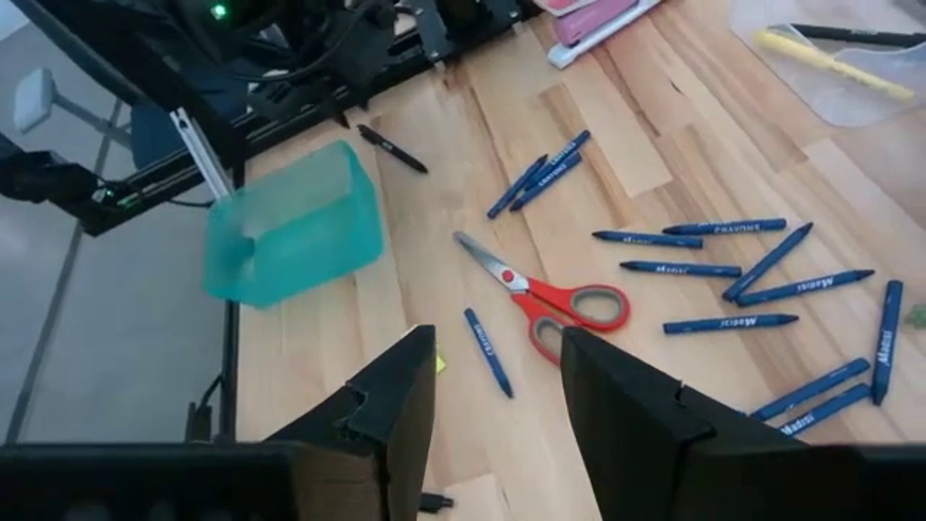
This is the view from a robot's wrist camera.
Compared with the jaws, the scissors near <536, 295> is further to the right in the image.
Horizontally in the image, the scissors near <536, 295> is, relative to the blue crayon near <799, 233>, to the left.
